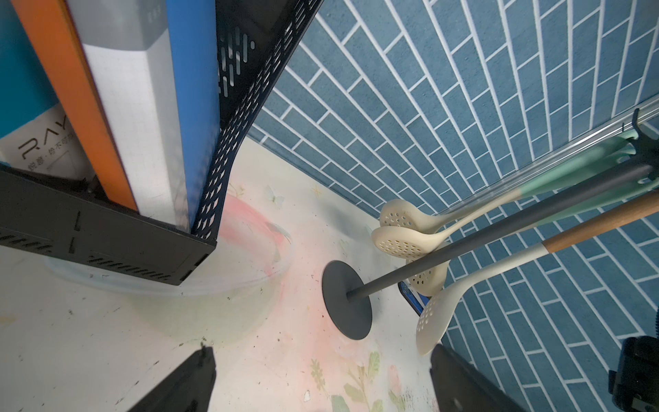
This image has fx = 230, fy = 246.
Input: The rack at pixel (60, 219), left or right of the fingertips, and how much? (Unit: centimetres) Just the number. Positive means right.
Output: -17.5
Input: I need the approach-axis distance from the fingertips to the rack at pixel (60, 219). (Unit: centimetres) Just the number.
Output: 7.6
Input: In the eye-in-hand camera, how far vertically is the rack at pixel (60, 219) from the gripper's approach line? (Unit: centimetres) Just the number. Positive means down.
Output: -2.0
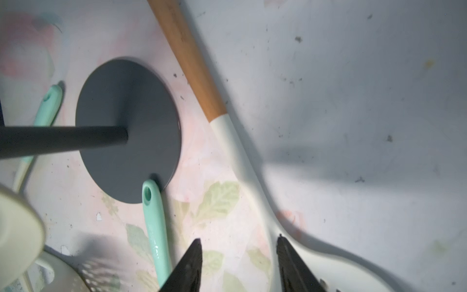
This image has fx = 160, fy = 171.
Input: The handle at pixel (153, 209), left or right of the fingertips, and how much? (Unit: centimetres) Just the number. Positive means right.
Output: -8.2
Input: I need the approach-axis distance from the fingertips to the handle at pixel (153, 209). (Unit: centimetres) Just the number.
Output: 5.7
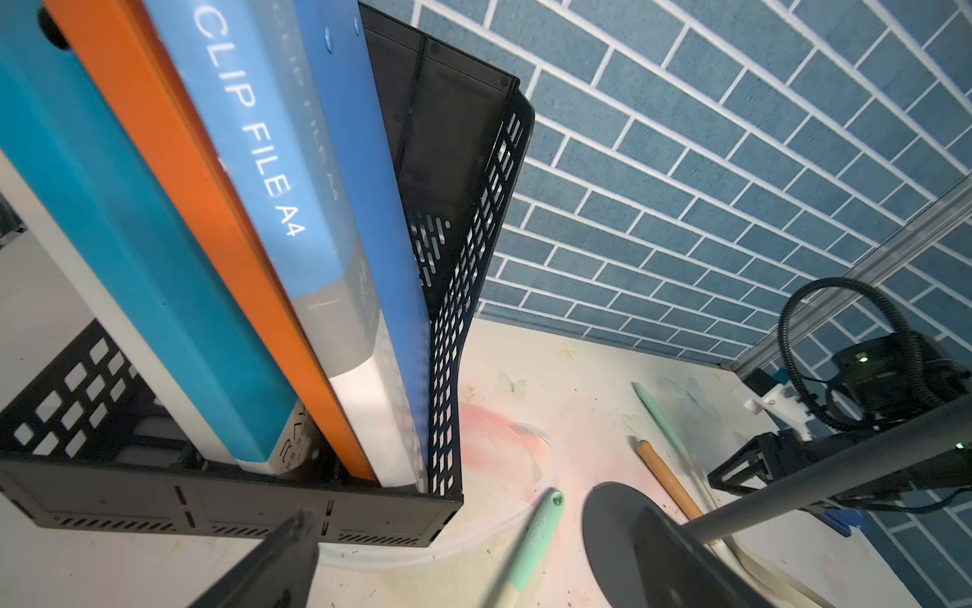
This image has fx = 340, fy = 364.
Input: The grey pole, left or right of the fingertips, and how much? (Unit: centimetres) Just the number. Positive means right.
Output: 22.6
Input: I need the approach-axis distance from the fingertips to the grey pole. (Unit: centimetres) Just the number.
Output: 10.2
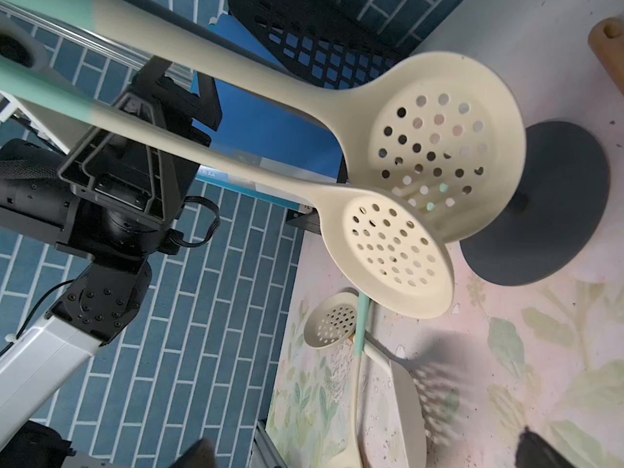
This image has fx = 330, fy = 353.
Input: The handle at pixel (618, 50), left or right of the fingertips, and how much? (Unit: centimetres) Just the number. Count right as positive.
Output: 18.5
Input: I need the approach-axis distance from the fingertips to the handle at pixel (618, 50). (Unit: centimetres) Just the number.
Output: 21.1
